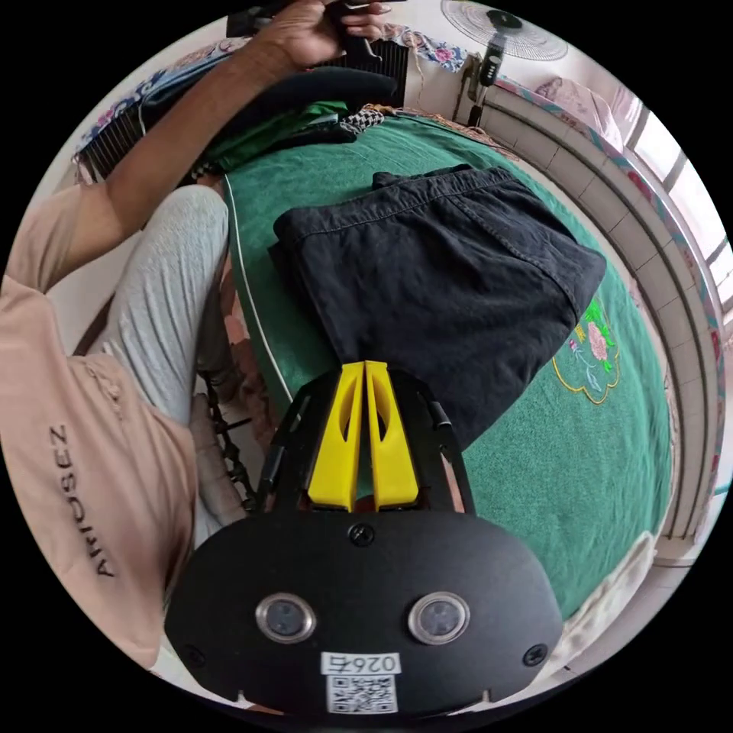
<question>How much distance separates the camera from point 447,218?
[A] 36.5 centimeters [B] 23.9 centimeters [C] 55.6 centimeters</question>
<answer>[B]</answer>
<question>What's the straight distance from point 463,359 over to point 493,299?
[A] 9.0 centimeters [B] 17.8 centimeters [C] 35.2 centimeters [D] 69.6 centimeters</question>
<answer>[A]</answer>
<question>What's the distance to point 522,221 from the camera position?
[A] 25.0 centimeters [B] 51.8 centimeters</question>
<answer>[A]</answer>
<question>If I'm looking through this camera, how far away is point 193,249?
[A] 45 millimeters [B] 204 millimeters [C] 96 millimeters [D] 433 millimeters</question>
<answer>[B]</answer>
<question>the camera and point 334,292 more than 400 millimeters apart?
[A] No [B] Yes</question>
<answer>[A]</answer>
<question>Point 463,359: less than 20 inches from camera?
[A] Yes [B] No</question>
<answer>[A]</answer>
